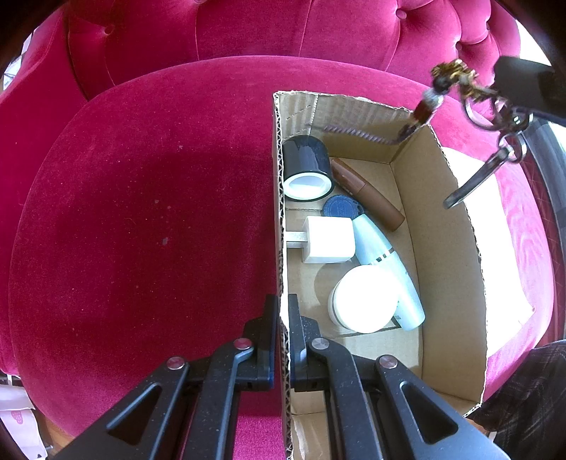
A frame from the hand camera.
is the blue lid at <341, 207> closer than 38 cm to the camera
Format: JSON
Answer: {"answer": true}
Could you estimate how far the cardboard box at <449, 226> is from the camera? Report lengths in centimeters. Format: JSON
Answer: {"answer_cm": 11.4}
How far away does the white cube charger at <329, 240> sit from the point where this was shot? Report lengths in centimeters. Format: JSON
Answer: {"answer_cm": 12.9}
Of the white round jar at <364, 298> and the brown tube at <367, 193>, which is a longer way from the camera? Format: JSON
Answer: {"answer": "brown tube"}
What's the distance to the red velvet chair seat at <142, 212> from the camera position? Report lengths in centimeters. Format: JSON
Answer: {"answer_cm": 15.4}
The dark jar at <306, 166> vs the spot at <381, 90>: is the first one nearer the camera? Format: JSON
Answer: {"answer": true}
